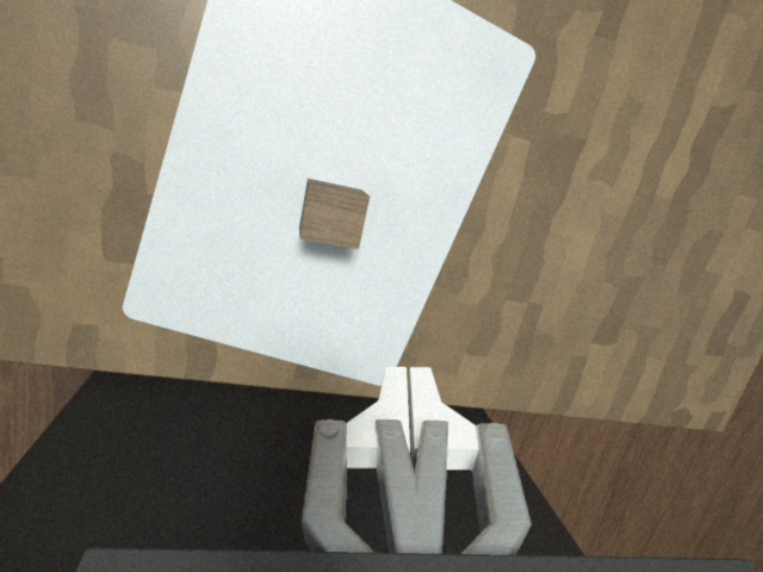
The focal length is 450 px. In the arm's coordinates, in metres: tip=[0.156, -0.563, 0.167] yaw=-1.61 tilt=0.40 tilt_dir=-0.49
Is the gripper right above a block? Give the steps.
Block: pixel (333, 213)
Spot straight below the gripper: (336, 226)
Offset right in the picture ≈ -0.002 m
Offset up in the picture ≈ 0.010 m
Picture right, in the arm's axes = (cos(yaw), sin(yaw)) = (cos(-1.61), sin(-1.61)) = (-0.039, -0.999)
Picture up, in the arm's axes = (-sin(yaw), cos(yaw)) = (0.999, -0.039)
Move = offset right · picture right + offset up · picture up = -0.002 · (-0.039, -0.999) + 0.010 · (0.999, -0.039) = (0.010, 0.002) m
Goal = tip + move = (0.156, -0.563) + (0.010, 0.002) = (0.166, -0.561) m
Distance to move = √(0.010² + 0.002²) = 0.010 m
Lined up (within 0.02 m)? 0.010 < 0.02, so yes
